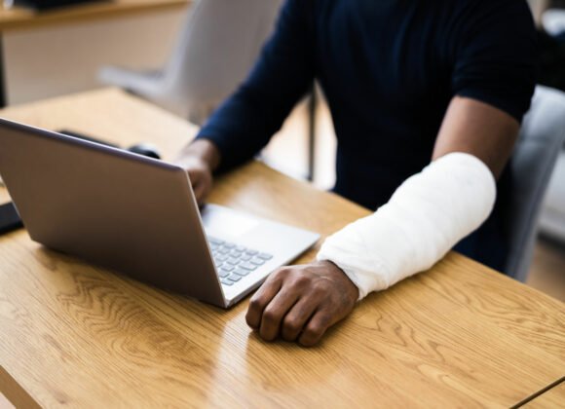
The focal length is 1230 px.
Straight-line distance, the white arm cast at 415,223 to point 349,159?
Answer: 0.56 metres
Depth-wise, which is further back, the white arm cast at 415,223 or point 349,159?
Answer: point 349,159
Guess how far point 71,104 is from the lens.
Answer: 2.24 metres
